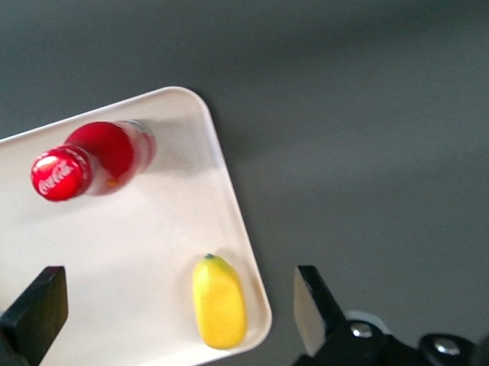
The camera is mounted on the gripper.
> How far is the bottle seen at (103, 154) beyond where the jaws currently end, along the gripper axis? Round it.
Approx. 9 cm.
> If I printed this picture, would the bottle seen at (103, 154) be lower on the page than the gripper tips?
No.
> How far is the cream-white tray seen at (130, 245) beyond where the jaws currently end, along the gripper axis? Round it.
Approx. 21 cm.
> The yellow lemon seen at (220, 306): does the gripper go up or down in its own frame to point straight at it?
Down.
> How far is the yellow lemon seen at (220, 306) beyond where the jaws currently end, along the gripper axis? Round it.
Approx. 17 cm.
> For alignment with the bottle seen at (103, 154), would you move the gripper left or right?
Left.
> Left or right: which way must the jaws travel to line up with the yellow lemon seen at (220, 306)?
Right.
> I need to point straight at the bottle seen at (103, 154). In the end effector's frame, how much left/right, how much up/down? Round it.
Left by 5 cm and up by 3 cm.
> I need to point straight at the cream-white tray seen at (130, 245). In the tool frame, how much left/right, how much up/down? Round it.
Left by 6 cm and down by 8 cm.
